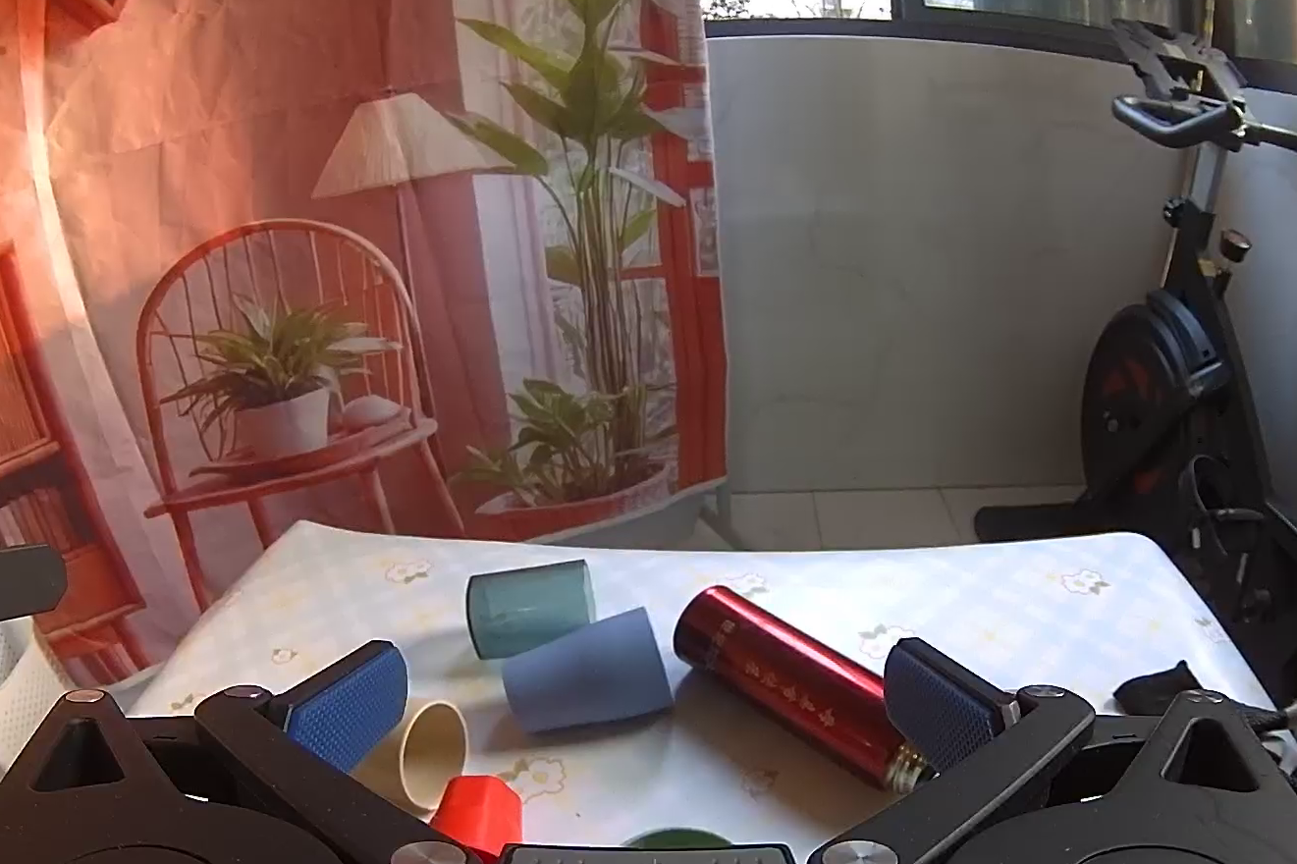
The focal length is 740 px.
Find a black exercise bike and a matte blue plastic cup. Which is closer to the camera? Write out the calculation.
Black exercise bike: pixel (1172, 440), depth: about 100.9 cm
Matte blue plastic cup: pixel (606, 671), depth: about 46.5 cm
Depths: 46.5 < 100.9
Closer: matte blue plastic cup
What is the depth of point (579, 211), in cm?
104.7
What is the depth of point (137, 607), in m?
0.934
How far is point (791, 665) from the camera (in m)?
0.450
